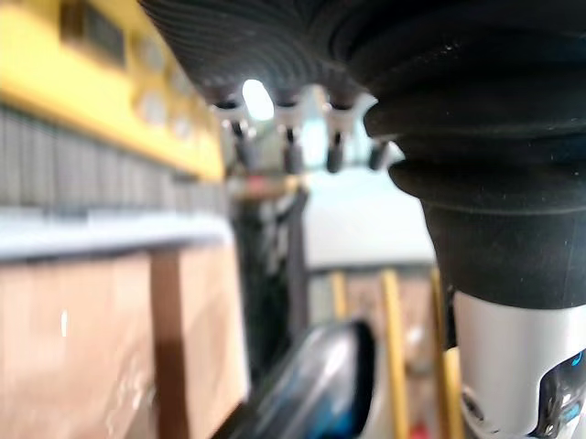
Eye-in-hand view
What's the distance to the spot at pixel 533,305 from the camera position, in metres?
0.062 m from the camera.
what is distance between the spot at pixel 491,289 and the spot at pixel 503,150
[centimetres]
About 3.6 cm apart.
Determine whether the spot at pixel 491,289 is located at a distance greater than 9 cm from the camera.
no
